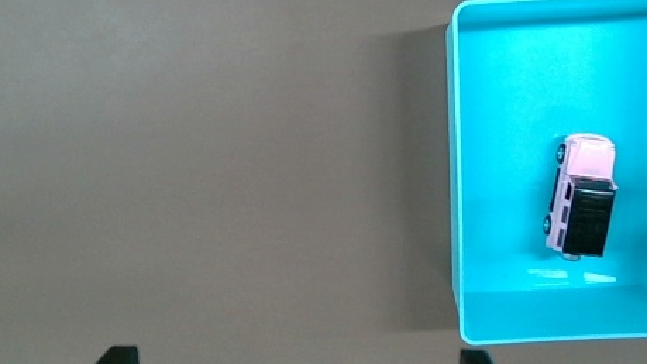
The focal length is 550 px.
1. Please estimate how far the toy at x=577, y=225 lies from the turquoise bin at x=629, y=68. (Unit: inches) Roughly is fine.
~7 inches.
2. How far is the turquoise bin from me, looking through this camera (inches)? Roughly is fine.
~22 inches.
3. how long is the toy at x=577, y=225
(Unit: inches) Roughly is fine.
~5 inches.
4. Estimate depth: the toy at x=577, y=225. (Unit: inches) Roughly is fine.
~22 inches.
